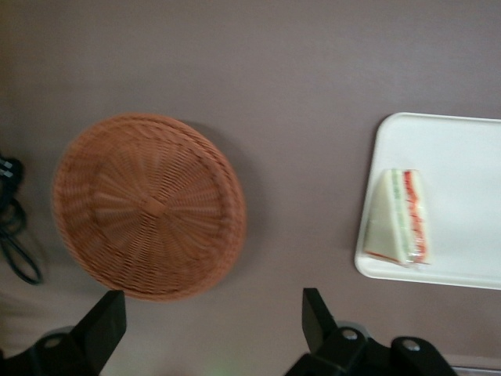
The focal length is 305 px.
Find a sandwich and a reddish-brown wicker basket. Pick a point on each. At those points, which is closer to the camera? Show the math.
Sandwich: pixel (400, 218), depth ≈ 41.6 cm
Reddish-brown wicker basket: pixel (149, 206), depth ≈ 48.7 cm
Comparison: 41.6 < 48.7
Answer: sandwich
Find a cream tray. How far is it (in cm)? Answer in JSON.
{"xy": [458, 157], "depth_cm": 44.9}
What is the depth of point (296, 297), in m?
0.529
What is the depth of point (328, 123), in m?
0.451
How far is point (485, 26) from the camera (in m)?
0.406
